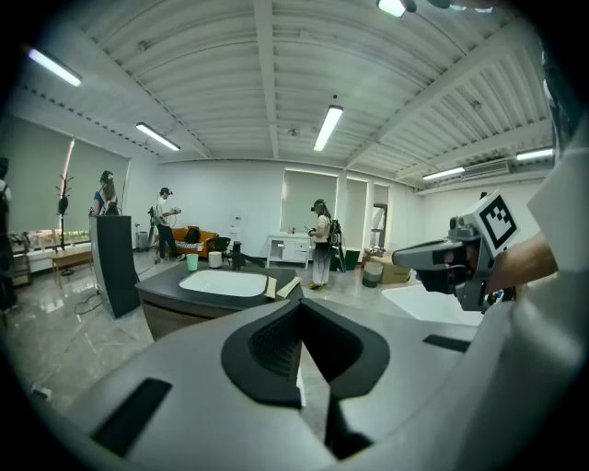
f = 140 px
From where the camera sits, does the surface at (380, 114) lie nearer than the surface at (390, 194)? True or false? Answer: True.
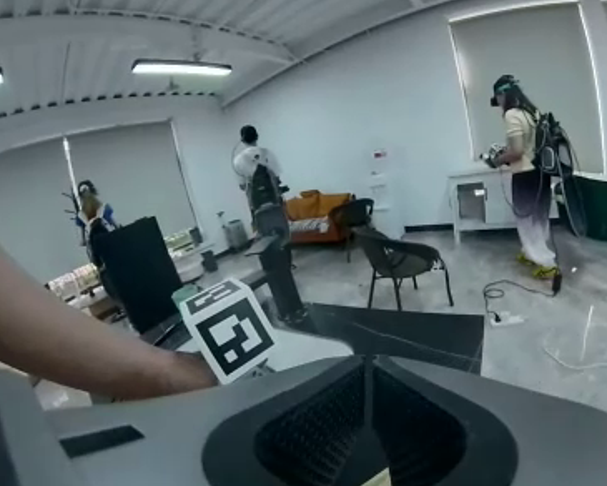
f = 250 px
From where the camera sits, does the surface at (321, 213) lie nearer than the surface at (197, 142)? True or false? Answer: True.
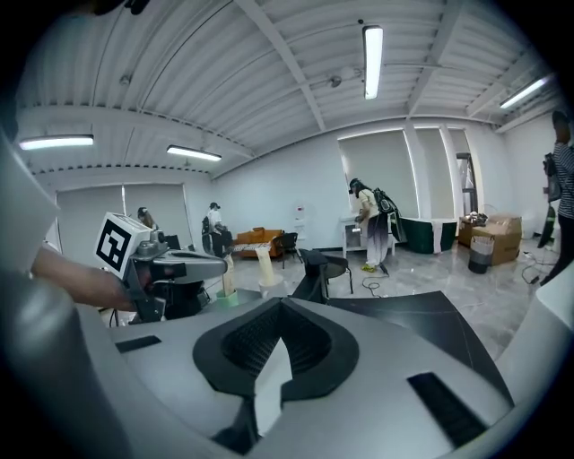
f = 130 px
From where the camera sits, does the surface at (278, 281) lie nearer than the surface at (204, 203)? True or false? Answer: True.
